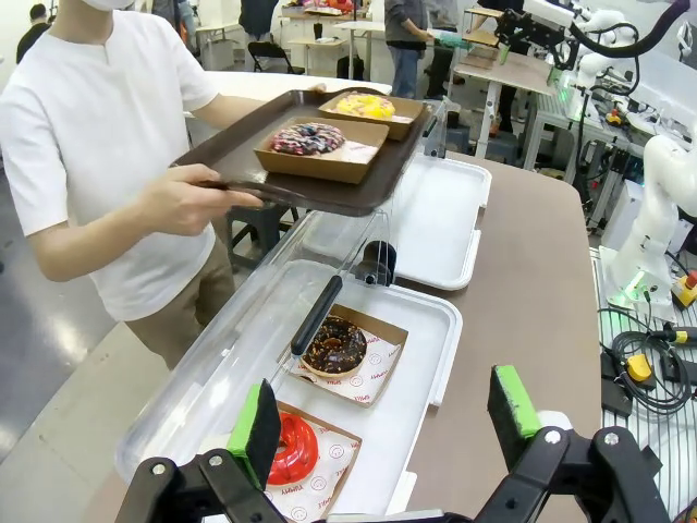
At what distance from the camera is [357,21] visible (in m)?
3.128

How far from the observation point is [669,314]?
781 mm

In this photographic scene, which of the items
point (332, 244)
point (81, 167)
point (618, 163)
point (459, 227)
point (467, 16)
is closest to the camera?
point (81, 167)

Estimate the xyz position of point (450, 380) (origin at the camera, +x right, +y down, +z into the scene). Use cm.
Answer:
(14.2, 15.8, 52.3)

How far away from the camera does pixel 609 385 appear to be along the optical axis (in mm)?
649

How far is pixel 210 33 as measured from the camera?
11.278ft

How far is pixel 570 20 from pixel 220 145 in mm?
543

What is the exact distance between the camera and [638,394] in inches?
23.86

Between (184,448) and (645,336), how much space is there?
0.956 metres

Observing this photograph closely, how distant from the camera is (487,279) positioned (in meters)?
0.675

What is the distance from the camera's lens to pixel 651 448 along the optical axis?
54.7cm

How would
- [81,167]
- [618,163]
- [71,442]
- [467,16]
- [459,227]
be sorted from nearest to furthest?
[81,167]
[459,227]
[71,442]
[618,163]
[467,16]

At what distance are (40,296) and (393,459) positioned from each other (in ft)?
6.757

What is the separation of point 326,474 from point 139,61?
0.622 m

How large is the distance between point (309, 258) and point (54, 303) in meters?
1.709

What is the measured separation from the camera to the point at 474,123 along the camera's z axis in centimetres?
288.8

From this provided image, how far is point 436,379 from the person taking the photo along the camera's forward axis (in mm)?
500

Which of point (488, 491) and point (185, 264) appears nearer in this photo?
point (488, 491)

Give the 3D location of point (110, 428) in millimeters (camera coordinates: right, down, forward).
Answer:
(-860, 584, 1165)

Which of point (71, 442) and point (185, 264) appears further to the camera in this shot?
point (71, 442)

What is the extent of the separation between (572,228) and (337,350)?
637 mm

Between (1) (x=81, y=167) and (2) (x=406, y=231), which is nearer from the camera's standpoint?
(1) (x=81, y=167)

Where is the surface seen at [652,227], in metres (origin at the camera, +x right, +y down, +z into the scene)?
(0.712, -0.094, 0.725)
